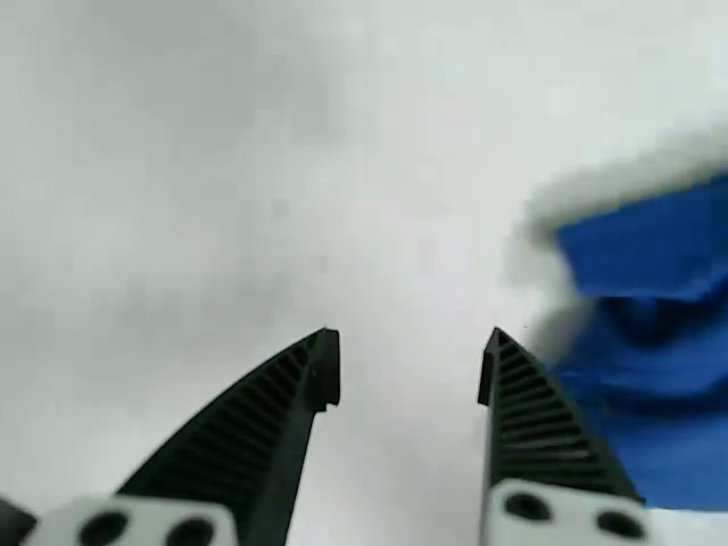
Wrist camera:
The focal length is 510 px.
The surface at (463,493) and the surface at (116,190): distance, in m?
Answer: 0.201 m
Please report the distance between the lens and the surface at (116,190). Report lengths in m.
Answer: 0.223 m
what depth is the surface at (73,300) at
Report lengths in m.
Answer: 0.235 m
